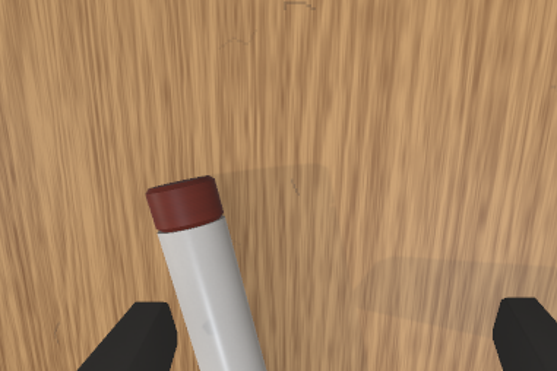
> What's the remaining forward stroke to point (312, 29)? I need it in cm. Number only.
3.3
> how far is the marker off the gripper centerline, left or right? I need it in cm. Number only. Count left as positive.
2.6
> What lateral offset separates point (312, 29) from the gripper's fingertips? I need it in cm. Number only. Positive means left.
0.5
